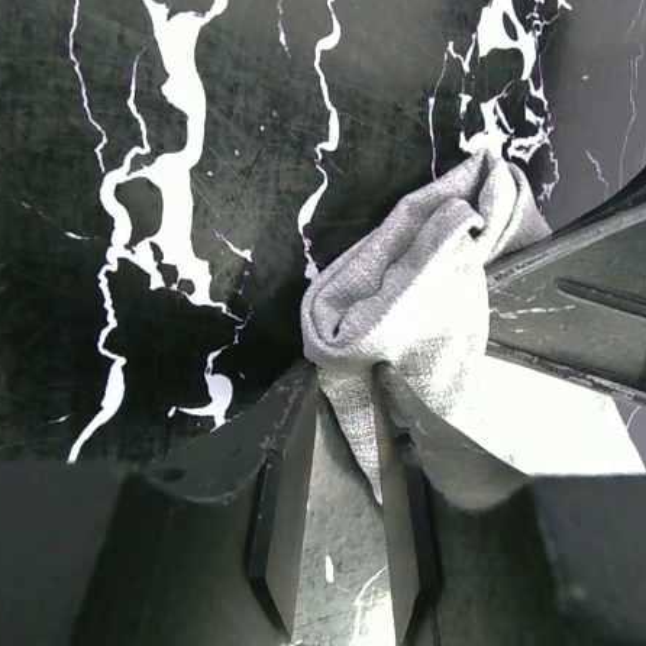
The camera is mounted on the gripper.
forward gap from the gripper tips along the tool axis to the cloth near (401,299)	0.8 cm
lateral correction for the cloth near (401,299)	Right
